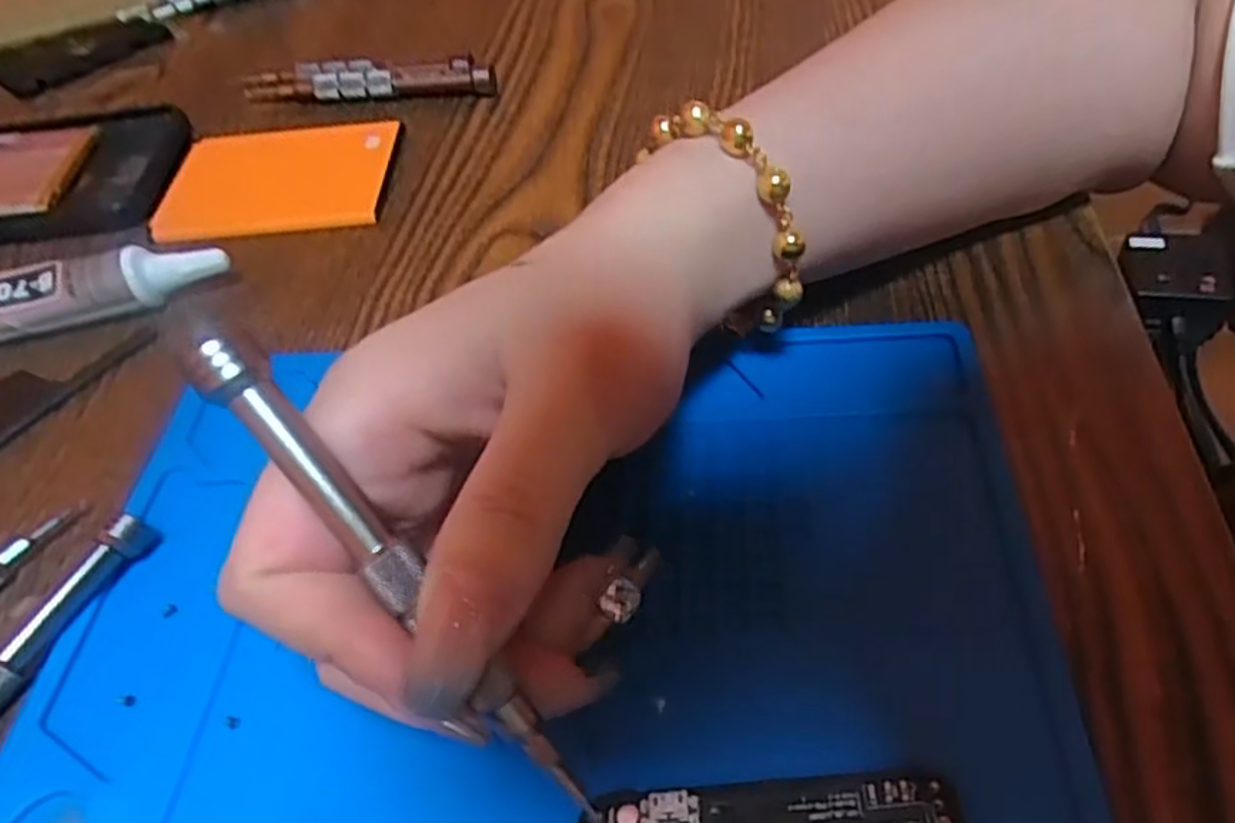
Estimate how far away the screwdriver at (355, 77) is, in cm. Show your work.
Edge pixels: (243, 84), (497, 77)
Physical span parallel to the image plane ≈ 10.7 cm
Span in the image = √((497 − 243)² + (84 − 77)²) = 254 px
Focal length ≈ 830 px
Distance = focal length × physical span ÷ span in the image = 830 × 10.7 ÷ 254 = 35.0 cm
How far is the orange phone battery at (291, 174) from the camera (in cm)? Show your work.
Edge pixels: (163, 196), (389, 174)
Physical span parallel to the image plane ≈ 8.5 cm
Span in the image = √((389 − 163)² + (196 − 174)²) = 227 px
Distance = focal length × physical span ÷ span in the image = 830 × 8.5 ÷ 227 = 31.1 cm
